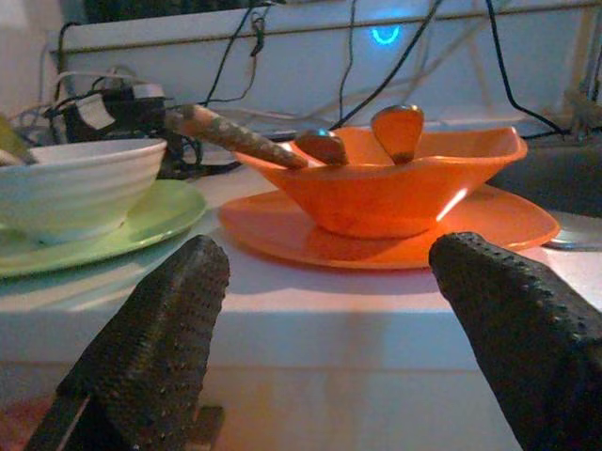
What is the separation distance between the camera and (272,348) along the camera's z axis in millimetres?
194

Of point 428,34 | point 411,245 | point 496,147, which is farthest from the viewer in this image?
point 428,34

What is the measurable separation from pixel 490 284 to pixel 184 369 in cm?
6.3

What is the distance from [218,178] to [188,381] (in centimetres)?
43.5

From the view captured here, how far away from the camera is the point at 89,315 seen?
20.1 cm

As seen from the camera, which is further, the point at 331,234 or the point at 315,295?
the point at 331,234

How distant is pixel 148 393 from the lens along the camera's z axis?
0.199ft

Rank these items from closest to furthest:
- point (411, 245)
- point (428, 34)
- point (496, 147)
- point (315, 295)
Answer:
point (315, 295)
point (411, 245)
point (496, 147)
point (428, 34)

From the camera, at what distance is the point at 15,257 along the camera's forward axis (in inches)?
9.93

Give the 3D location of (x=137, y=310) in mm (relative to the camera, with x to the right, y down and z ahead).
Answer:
(-30, 15, 69)

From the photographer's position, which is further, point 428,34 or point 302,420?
point 428,34

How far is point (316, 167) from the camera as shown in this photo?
0.665 feet

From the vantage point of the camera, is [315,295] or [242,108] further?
[242,108]

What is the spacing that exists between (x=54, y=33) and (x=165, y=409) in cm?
79.4

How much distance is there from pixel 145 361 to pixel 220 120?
11.1cm

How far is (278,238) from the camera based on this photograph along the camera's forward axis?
0.240 meters

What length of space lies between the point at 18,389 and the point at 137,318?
8.72 inches

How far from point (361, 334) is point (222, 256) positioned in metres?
0.107

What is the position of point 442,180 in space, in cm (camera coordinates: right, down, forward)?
(7.0, -2.4, 19.0)

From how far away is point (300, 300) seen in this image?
0.633 feet

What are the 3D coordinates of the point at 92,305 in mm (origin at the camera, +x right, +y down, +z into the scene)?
(-113, 42, 205)

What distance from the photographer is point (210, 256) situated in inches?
3.75

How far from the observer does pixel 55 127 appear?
0.587 metres
